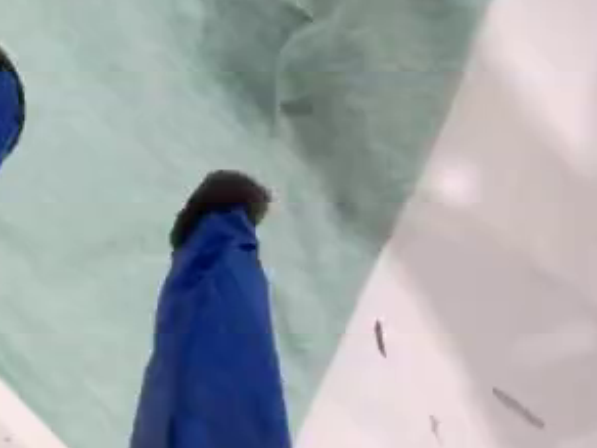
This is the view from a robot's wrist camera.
sensor-to-surface at (477, 58) distance ... 10.2 inches
sensor-to-surface at (33, 176) distance ... 12.7 inches
sensor-to-surface at (559, 103) distance ... 10.0 inches
sensor-to-surface at (385, 193) distance ... 11.0 inches
sensor-to-surface at (475, 76) distance ... 10.2 inches
sensor-to-surface at (62, 230) distance ... 12.8 inches
